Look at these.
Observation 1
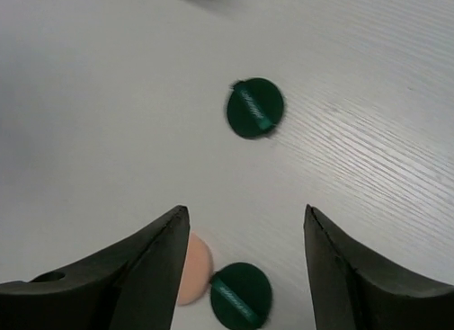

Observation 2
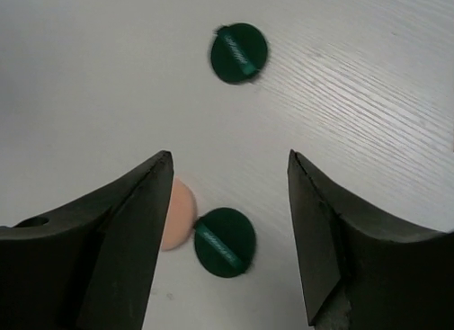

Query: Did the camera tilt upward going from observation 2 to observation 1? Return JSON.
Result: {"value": "yes"}
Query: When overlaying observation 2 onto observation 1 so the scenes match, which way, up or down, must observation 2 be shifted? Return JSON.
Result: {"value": "down"}
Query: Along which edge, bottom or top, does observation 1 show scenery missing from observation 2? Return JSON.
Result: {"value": "top"}
